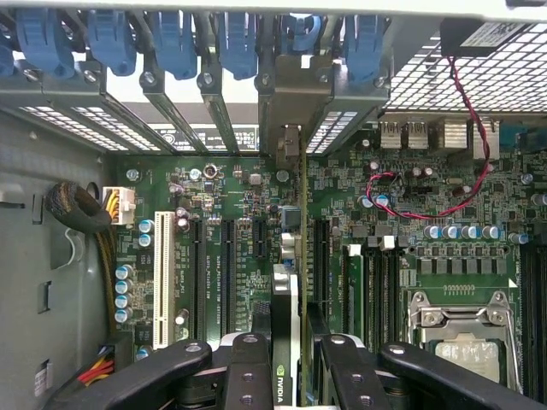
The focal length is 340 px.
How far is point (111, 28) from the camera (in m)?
0.101
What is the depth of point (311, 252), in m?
0.225
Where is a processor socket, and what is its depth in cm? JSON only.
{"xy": [462, 332], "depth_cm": 22.1}
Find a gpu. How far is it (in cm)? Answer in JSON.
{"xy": [288, 300], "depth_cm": 14.4}
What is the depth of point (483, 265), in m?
0.228
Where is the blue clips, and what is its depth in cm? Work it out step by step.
Pixel: (171, 38)
Opposite edges: (156, 47), (192, 42)
Apparent span = √((192 − 156)² + (47 − 42)²) = 36 px
Physical span ≈ 1.1 cm
Depth = focal length × physical span ÷ apparent span = 340 × 1.1 ÷ 36 = 10.4 cm
